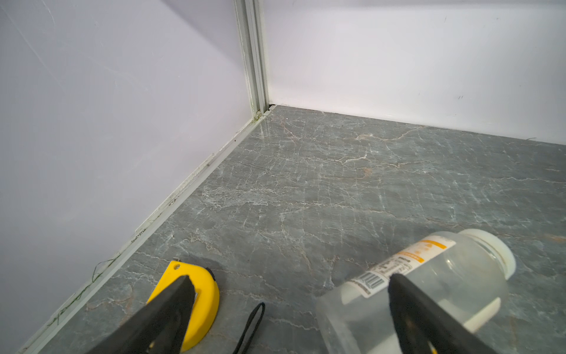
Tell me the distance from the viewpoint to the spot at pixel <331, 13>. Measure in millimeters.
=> Maybe 359 mm.
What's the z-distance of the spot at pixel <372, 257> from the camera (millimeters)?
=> 200 mm.
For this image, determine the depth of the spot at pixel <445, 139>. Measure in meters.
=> The camera is 0.332 m from the spot at pixel <445, 139>.
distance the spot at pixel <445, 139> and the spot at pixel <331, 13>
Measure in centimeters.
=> Around 28.7 cm.
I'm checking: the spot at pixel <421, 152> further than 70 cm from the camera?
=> No.
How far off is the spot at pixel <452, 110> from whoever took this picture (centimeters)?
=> It's 36.9 cm away.
